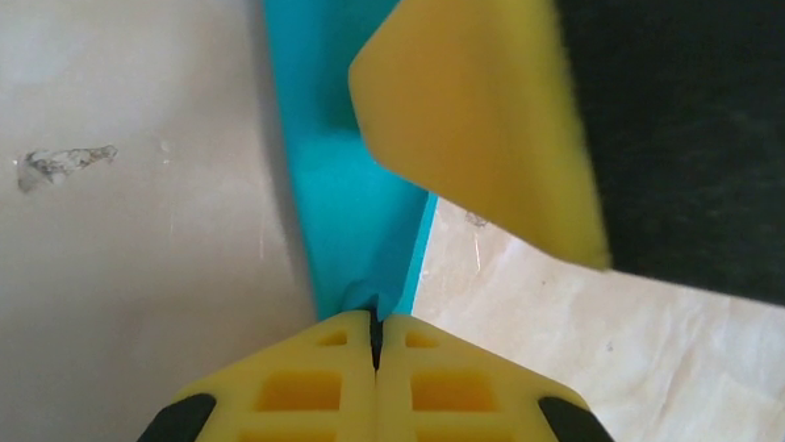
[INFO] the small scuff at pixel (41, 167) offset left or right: left: 1.9in
